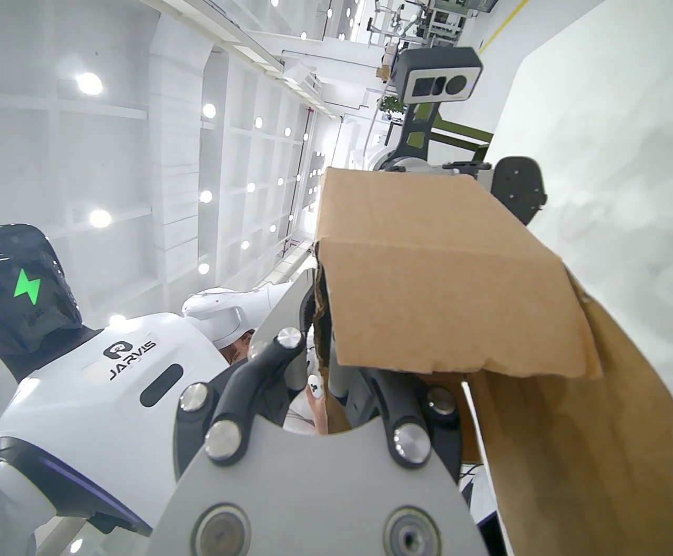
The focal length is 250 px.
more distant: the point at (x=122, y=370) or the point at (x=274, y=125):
point at (x=274, y=125)
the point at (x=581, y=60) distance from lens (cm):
29
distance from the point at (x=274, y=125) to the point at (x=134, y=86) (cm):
280
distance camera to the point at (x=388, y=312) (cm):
6
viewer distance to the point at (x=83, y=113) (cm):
274
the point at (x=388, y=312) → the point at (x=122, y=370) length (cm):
39
